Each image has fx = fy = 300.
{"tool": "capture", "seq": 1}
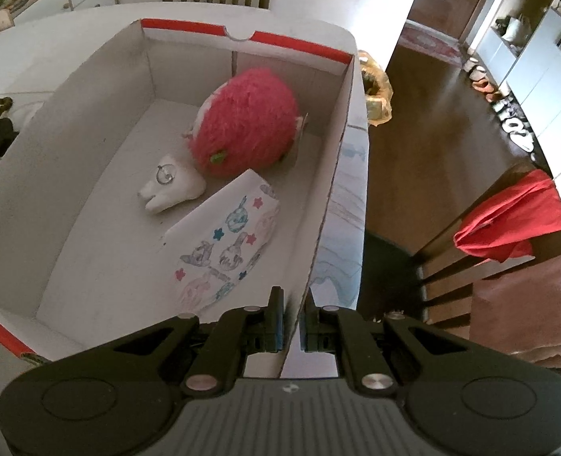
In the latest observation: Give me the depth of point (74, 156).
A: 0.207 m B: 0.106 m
A: 0.207 m

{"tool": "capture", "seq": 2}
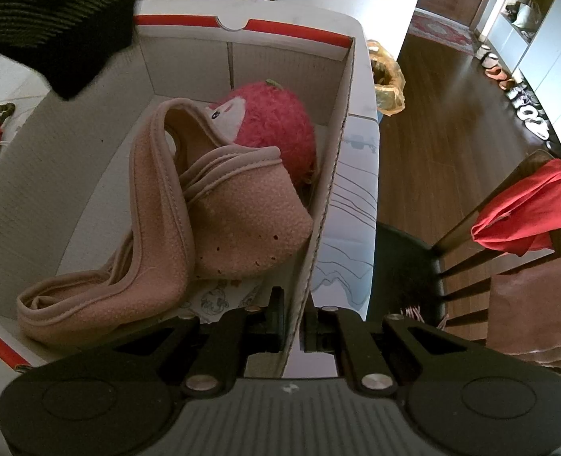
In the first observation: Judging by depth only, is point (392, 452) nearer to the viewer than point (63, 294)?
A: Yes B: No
A: Yes

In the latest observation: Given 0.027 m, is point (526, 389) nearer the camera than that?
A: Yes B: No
B: No

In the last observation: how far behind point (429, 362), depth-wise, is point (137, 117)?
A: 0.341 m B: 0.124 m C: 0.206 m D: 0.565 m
C: 0.206 m

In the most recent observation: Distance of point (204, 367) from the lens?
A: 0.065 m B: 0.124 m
A: 0.065 m

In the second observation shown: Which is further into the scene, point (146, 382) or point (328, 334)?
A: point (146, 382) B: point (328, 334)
B: point (328, 334)

